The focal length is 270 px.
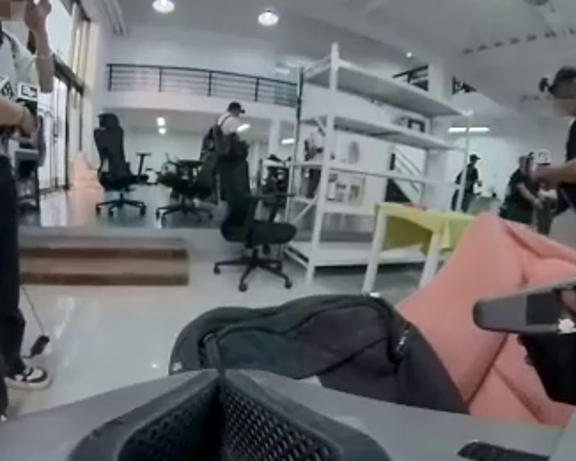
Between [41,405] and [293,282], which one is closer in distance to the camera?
[41,405]

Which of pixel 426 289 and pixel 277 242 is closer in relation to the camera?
pixel 426 289

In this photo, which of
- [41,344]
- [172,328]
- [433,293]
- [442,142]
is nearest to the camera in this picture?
[433,293]

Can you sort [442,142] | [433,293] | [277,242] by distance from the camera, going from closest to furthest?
[433,293] < [277,242] < [442,142]

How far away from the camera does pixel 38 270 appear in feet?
4.64

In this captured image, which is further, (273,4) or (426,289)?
(273,4)

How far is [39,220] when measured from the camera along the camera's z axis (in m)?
2.08

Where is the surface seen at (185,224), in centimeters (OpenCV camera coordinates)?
(-102.3, -6.8, 255.8)

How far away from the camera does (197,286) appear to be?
1.90 m

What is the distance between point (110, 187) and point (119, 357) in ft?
7.50

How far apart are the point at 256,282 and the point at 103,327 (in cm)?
119.8

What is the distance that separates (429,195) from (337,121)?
5.816ft

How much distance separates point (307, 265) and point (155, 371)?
5.461 feet

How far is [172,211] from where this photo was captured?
273.1 cm

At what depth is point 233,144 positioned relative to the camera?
2120 millimetres

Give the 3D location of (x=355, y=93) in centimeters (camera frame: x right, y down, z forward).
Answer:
(76.6, -145.0, 278.4)

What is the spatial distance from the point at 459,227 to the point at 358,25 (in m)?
2.50

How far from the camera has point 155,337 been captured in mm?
1280

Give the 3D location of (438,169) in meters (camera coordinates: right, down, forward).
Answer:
(1.933, -0.764, 3.364)

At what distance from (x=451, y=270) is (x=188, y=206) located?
108.96 inches

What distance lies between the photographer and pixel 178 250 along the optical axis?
6.960 feet

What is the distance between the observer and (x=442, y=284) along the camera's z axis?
0.42 m

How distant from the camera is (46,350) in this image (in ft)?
3.04
